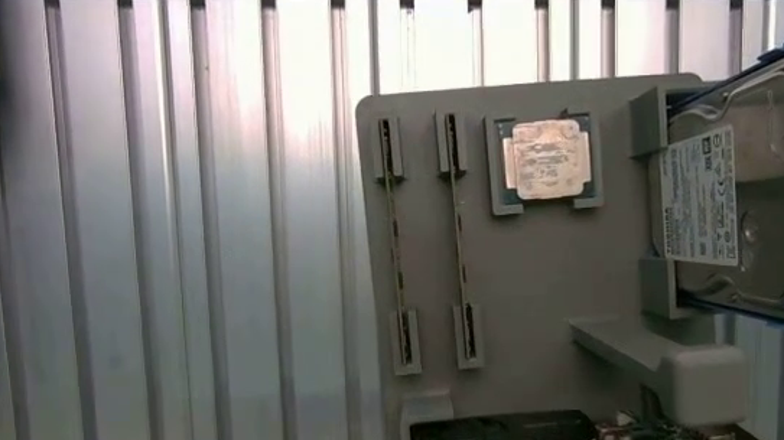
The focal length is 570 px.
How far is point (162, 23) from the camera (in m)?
0.324
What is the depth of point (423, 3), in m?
0.332
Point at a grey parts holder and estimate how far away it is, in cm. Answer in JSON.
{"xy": [545, 267], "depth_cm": 34.1}
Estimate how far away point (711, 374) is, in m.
0.211
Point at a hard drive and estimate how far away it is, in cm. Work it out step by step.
Pixel: (760, 192)
Edges: (762, 65), (767, 316)
Size in pixels = sqrt((767 - 762)**2 + (316 - 65)**2) = 251 px
True size ~ 10.2 cm
Distance from the camera = focal length * true size / size in pixels = 570 * 10.2 / 251 = 23.2 cm
